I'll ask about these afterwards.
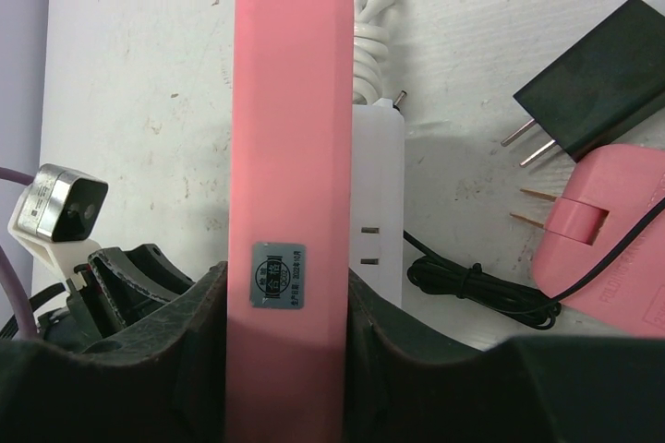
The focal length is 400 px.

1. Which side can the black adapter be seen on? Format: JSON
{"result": "right"}
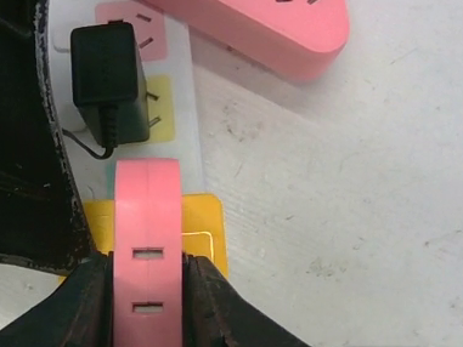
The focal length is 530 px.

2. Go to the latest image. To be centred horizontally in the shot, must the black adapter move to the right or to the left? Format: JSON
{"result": "right"}
